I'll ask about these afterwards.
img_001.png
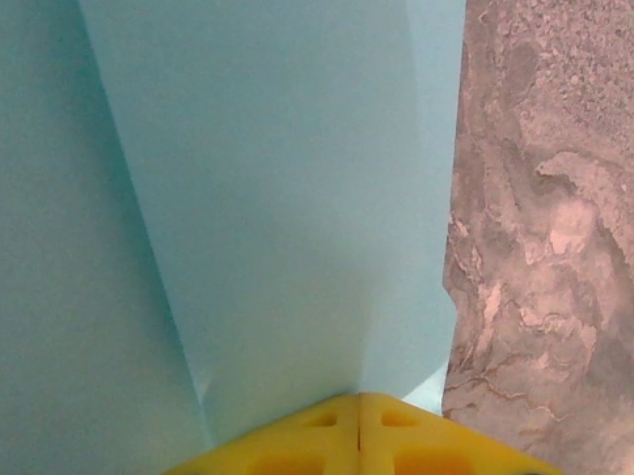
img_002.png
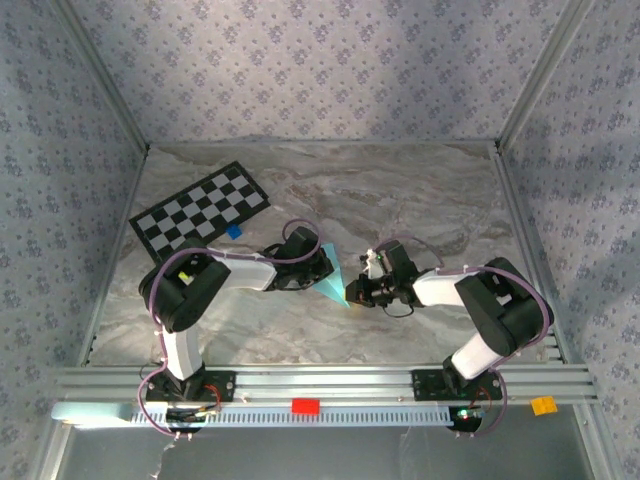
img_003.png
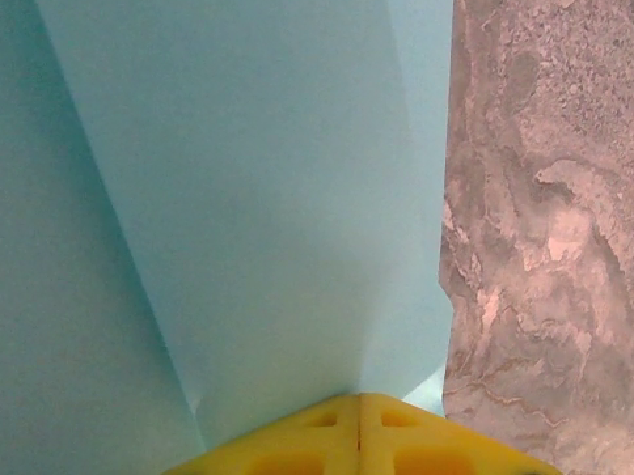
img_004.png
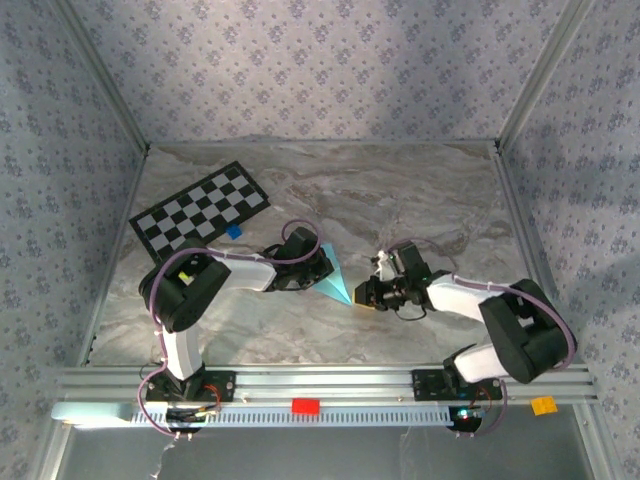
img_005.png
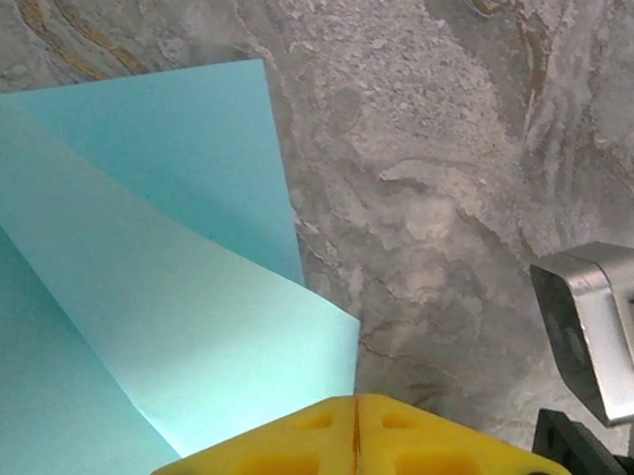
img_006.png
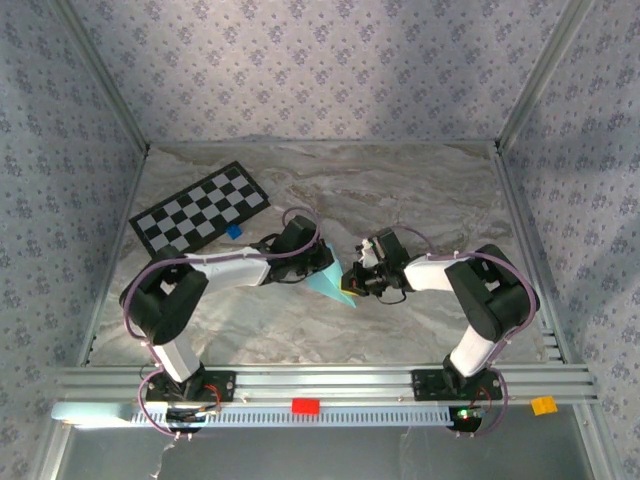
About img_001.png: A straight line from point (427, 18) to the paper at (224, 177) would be 4.5 cm long.
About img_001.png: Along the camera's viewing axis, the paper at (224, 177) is 6.9 cm out.
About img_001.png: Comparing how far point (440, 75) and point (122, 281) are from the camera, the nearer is point (122, 281).
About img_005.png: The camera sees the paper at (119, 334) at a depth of 11.7 cm.
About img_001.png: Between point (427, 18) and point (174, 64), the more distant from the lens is point (427, 18).
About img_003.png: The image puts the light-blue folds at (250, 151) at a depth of 6.8 cm.
